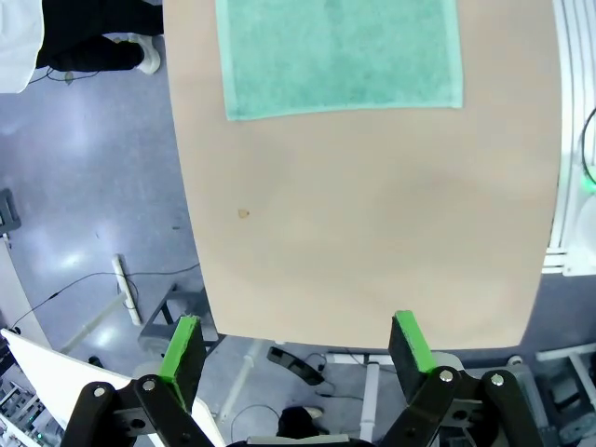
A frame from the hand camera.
the spot at (330, 429) z-depth: 2073mm
estimated depth of the towel at (341, 57): 413mm
camera range to the spot at (297, 143): 474mm
more distant: the spot at (12, 306) or the spot at (334, 176): the spot at (12, 306)
range to the spot at (38, 390): 1195mm
lens-to-spot at (258, 375) distance: 2004mm
measured depth of the spot at (472, 36): 359mm
3D dist the towel at (341, 57) to the spot at (258, 375): 1994mm
